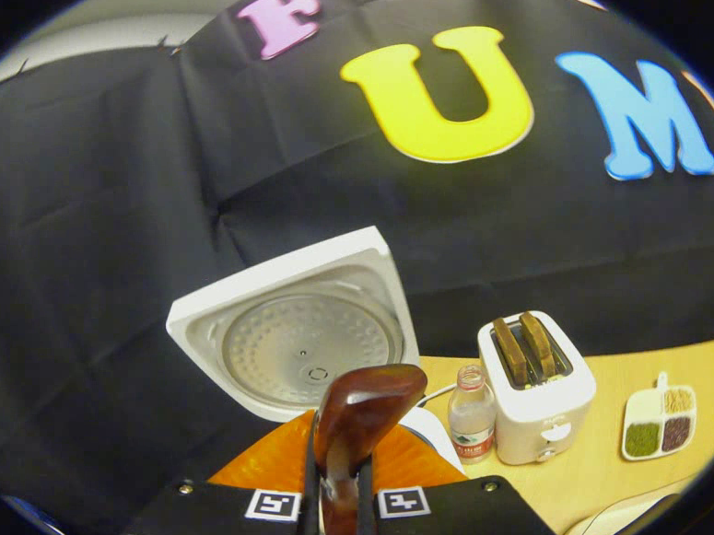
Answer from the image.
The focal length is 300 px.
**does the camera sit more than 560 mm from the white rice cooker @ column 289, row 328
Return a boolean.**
false

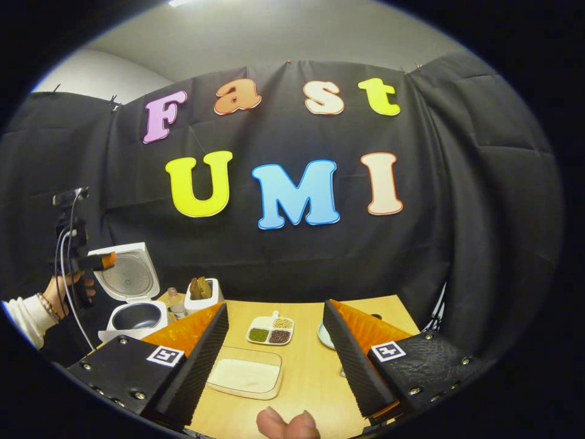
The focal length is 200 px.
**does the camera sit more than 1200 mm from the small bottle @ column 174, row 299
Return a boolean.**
false

